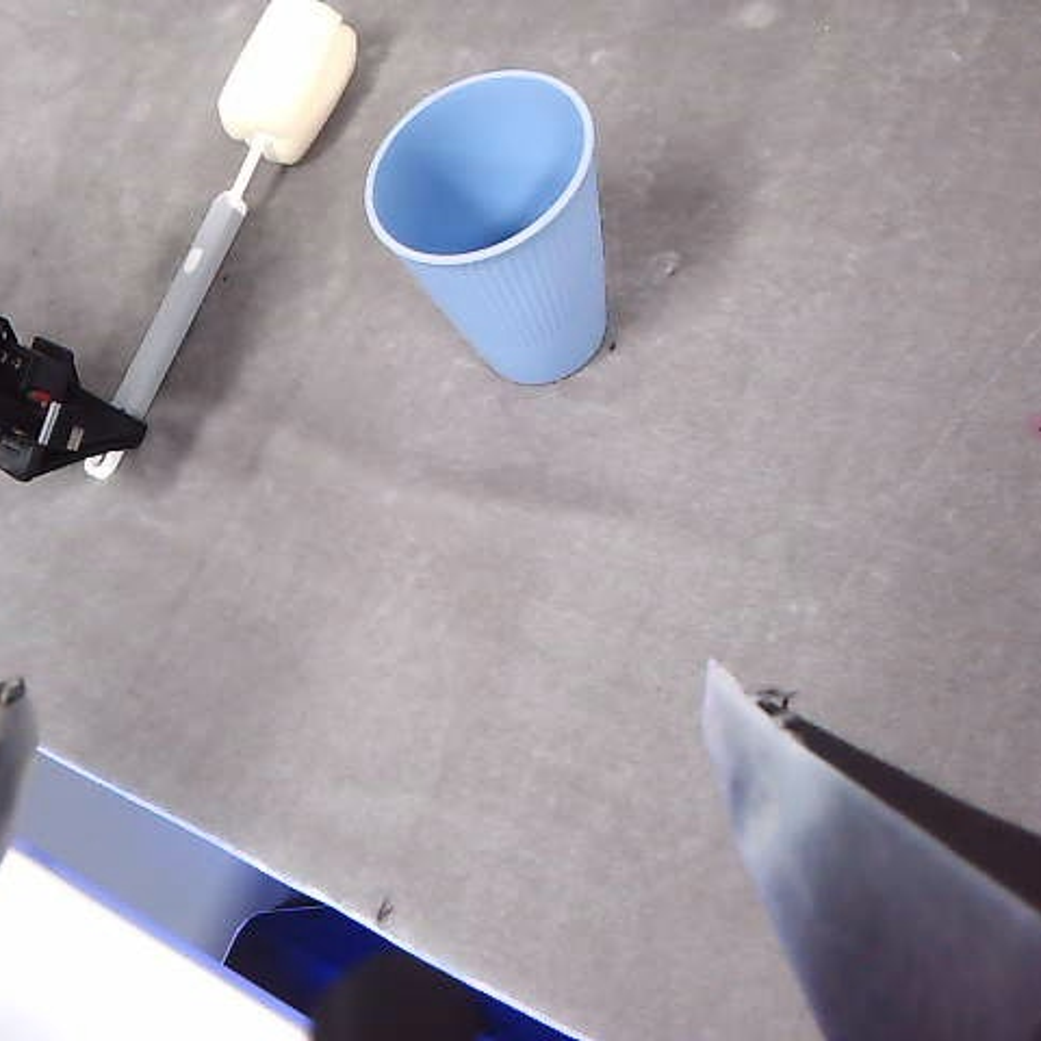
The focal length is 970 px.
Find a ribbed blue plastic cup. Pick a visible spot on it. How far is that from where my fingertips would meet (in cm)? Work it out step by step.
Where the fingertips would meet: pixel (378, 705), depth ≈ 13.4 cm
Ribbed blue plastic cup: pixel (484, 178), depth ≈ 39.0 cm
Ahead = object depth - fingertip depth = 39.0 - 13.4 = 25.6 cm
Right of the fingertips ≈ 4.2 cm
Down from the fingertips ≈ -16.1 cm
Total distance = √(ahead² + right² + down²) = √(25.6² + 4.2² + (-16.1)²) = 30.5 cm
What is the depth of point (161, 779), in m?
0.422
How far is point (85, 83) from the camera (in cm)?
63.0
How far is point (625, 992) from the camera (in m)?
0.327
